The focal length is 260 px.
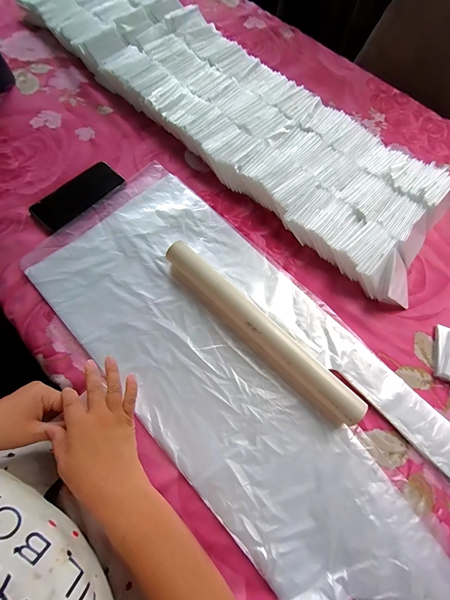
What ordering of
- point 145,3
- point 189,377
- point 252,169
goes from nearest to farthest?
point 189,377, point 252,169, point 145,3

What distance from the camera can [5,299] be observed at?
0.409m

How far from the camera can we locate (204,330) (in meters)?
0.409

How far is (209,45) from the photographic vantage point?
0.574 m

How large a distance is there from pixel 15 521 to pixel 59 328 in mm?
243

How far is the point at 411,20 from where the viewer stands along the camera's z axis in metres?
0.671

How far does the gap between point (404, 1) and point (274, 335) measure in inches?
36.38

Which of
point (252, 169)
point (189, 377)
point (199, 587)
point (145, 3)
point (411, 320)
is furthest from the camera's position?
point (145, 3)

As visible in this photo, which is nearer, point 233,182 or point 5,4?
point 233,182

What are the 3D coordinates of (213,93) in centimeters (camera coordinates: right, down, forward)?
(-2.3, -42.5, 54.1)

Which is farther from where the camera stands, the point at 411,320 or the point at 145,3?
the point at 145,3

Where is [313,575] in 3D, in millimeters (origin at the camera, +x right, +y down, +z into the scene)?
(103, 318, 304)

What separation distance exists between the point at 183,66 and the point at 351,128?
1.224 feet

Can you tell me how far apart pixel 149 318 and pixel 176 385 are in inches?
4.40

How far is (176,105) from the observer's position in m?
0.527

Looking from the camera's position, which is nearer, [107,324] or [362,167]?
[107,324]

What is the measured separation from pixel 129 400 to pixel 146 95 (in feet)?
1.873

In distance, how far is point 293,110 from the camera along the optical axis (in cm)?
52.4

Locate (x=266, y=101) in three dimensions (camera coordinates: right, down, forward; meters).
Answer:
(0.084, -0.404, 0.532)

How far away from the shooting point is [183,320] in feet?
1.350

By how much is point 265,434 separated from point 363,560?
16.9cm

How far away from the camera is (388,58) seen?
2.423 ft

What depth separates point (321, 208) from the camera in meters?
0.452
